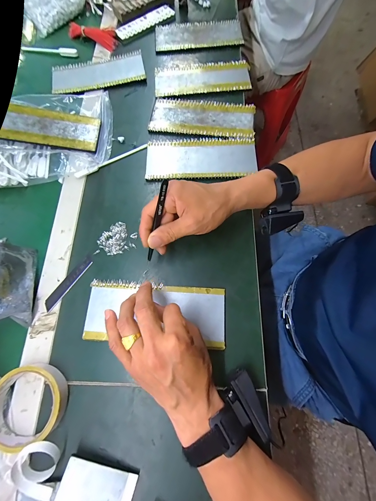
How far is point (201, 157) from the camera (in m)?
0.386
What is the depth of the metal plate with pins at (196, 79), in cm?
45.0
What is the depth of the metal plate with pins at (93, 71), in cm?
46.5
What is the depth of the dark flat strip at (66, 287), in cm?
33.3
